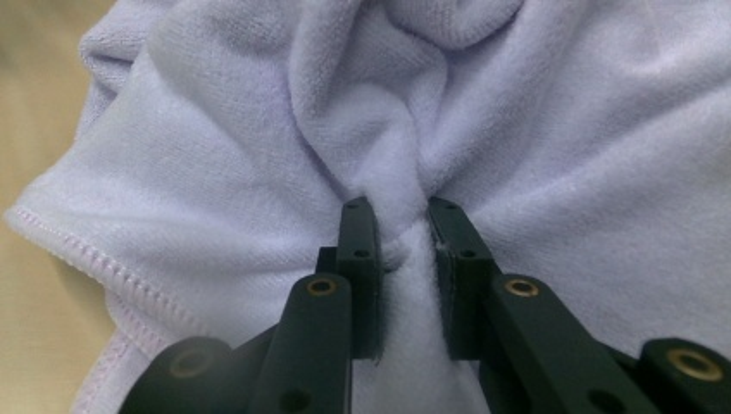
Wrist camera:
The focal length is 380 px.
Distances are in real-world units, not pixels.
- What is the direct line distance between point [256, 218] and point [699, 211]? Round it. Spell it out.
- twelve centimetres
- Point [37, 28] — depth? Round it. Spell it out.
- twenty-four centimetres
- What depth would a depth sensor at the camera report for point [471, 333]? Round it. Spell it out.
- eight centimetres
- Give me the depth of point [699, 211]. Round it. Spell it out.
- nine centimetres
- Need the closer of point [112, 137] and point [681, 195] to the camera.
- point [681, 195]
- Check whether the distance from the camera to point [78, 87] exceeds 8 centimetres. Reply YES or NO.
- YES
